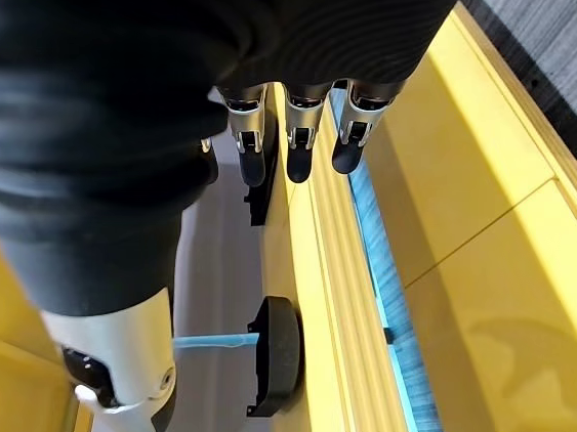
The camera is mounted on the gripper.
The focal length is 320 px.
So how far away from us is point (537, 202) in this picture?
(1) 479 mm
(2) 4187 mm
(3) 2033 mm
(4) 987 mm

1

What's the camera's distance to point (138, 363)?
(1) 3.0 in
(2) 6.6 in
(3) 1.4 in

1

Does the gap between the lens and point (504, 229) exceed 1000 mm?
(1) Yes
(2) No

2

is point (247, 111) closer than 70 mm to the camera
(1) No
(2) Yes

1

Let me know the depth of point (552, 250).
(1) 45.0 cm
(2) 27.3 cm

1

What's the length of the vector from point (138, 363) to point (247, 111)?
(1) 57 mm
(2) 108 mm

2

